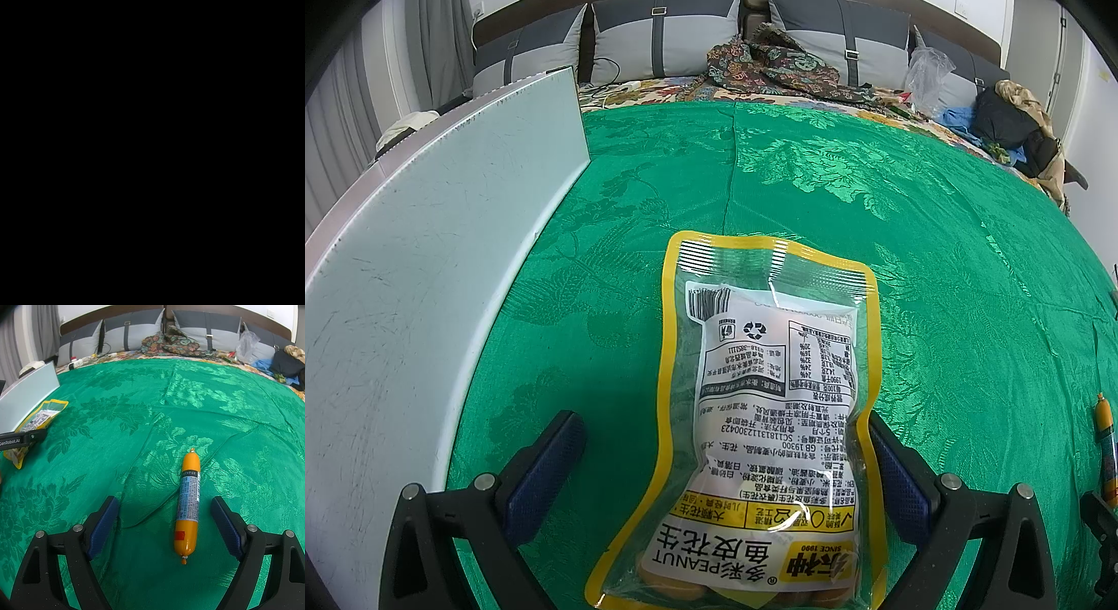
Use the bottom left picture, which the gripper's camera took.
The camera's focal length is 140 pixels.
**Question:** Find the depth of the green bedspread located at x=212, y=411. Answer in cm. Answer in JSON.
**Answer:** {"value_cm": 20.1}

**Question:** distance the green bedspread located at x=212, y=411 and the orange sausage located at x=188, y=507
Answer in cm. Answer in JSON.
**Answer:** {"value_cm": 16.3}

**Question:** I want to know how far point x=229, y=512 is from the camera. Answer in cm. Answer in JSON.
**Answer:** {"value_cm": 8.3}

**Question:** Estimate how far from the lens the orange sausage located at x=188, y=507 is. Answer in cm. Answer in JSON.
**Answer:** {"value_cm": 9.9}

**Question:** how far away is point x=81, y=409 from the camera in this shot
Answer in cm. Answer in JSON.
**Answer:** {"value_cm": 23.7}

**Question:** Estimate, in the real 3D scene, the distance from point x=232, y=455 to point x=79, y=387. Answer in cm. Answer in JSON.
**Answer:** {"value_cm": 38.7}

